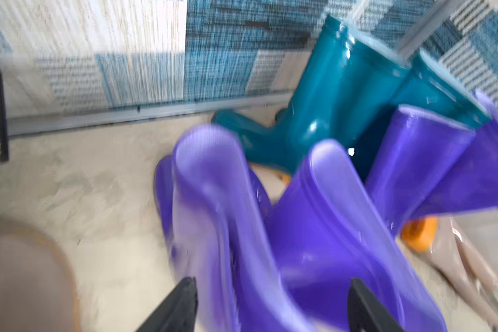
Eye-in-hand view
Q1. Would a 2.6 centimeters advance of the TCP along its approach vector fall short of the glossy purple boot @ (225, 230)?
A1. Yes

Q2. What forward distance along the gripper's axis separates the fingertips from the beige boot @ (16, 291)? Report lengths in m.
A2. ~0.107 meters

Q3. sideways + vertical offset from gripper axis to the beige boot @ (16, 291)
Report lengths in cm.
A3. Left 28.4 centimeters, down 15.4 centimeters

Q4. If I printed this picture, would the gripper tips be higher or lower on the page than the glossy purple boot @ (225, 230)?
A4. Lower

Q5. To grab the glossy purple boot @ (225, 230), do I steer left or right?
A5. Left

